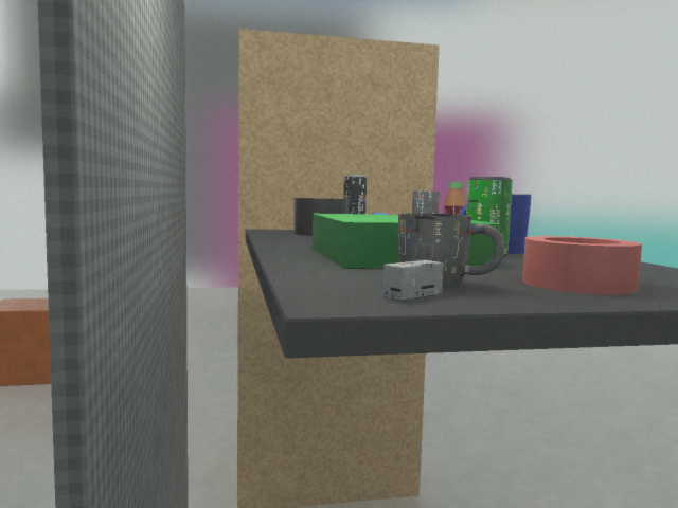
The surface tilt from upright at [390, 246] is 0 deg.
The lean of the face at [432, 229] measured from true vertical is 1 deg.
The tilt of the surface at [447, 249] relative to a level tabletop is 86 deg.
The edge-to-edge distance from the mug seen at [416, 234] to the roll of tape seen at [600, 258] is 0.05 meters.
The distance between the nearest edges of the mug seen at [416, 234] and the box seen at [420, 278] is 0.01 meters.
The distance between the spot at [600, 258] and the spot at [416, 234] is 0.18 meters.
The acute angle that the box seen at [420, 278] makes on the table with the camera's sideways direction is 41 deg.
